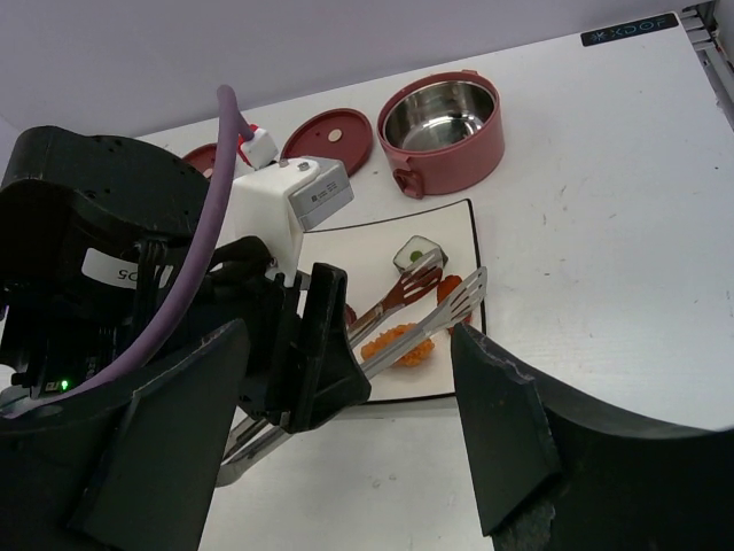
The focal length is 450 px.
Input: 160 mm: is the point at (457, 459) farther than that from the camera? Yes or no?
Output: yes
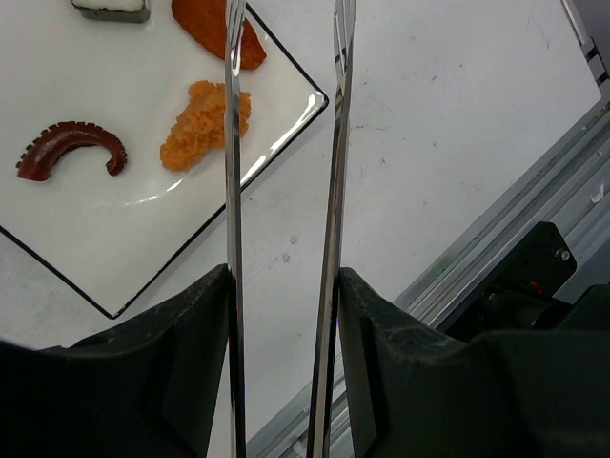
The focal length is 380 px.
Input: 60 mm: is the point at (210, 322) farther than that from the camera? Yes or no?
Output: yes
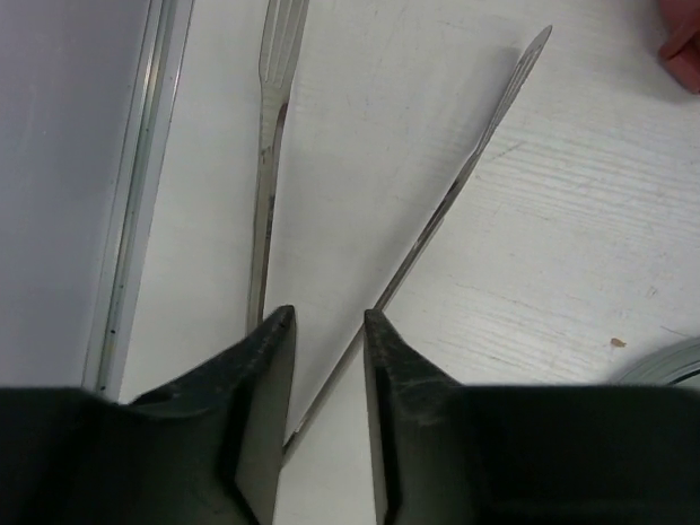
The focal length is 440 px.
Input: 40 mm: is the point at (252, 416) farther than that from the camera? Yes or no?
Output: yes
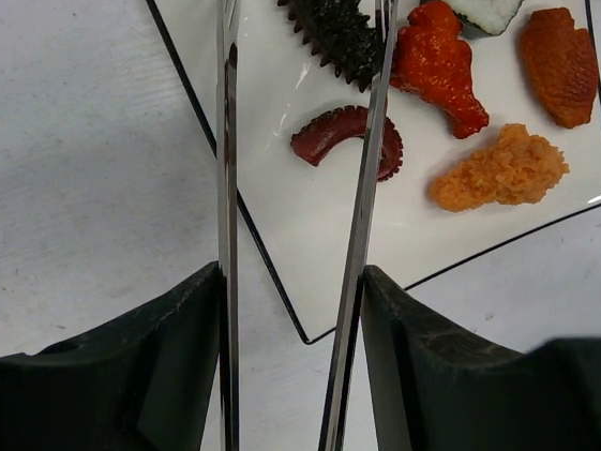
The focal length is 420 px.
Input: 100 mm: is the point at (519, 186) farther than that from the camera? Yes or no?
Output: yes
